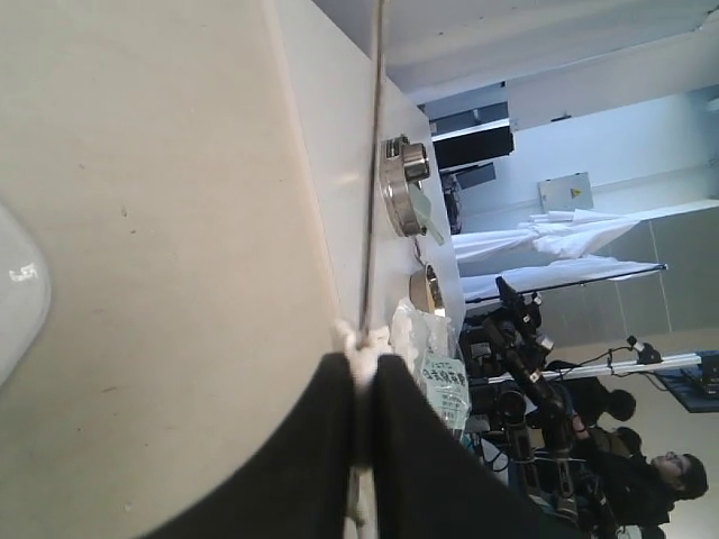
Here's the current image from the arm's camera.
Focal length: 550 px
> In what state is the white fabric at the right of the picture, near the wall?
Hanging and draped
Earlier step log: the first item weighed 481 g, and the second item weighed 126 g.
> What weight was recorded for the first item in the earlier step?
The first item was recorded as weighing 481 g.
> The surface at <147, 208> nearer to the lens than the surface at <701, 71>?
yes
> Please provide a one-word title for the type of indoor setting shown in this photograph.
Workspace
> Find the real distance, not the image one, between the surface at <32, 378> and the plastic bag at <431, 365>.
~0.67 m
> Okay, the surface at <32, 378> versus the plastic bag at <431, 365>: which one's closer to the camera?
the surface at <32, 378>
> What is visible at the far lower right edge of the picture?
A person wearing glasses
